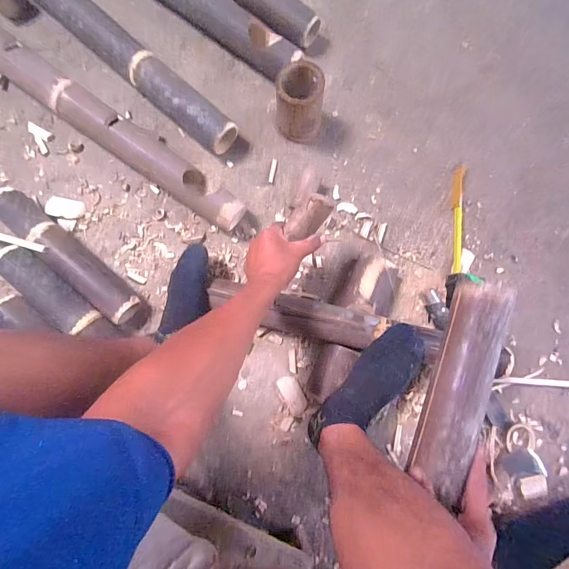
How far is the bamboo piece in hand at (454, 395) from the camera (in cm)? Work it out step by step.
Endpoints: (493, 284), (435, 497)
True size ~ 28.5 cm
Size in the image = sqrt((493 - 435)**2 + (497 - 284)**2) = 221 px
Focal length ~ 330 px
Depth = focal length * true size / size in the image = 330 * 28.5 / 221 = 42.6 cm
